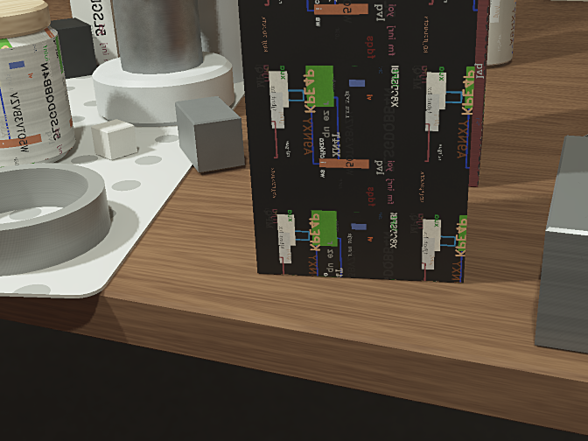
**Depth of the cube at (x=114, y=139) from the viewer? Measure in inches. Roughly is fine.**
21

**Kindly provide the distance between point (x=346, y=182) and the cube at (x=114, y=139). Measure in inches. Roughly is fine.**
9

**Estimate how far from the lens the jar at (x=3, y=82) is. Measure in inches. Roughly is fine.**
19

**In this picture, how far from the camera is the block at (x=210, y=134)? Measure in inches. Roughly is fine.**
19

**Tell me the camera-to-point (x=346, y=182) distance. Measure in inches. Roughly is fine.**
14

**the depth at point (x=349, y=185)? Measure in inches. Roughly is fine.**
14

